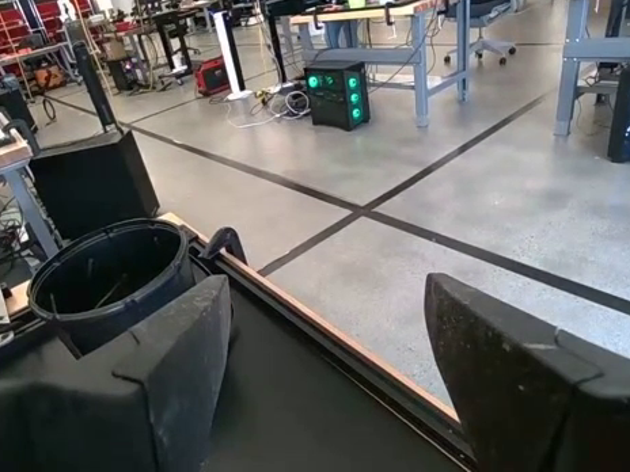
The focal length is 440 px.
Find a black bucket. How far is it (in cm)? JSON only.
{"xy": [117, 274], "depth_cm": 57.6}
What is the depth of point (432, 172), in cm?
263.4
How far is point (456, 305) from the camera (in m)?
0.088
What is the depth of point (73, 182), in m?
2.497
